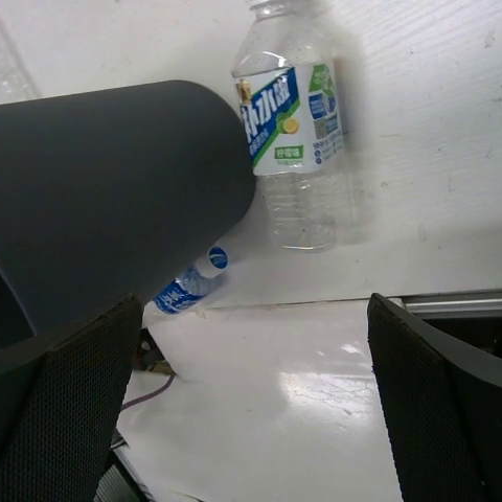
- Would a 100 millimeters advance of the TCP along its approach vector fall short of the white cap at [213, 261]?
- Yes.
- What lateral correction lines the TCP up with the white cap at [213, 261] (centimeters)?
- 5.5 centimeters to the left.
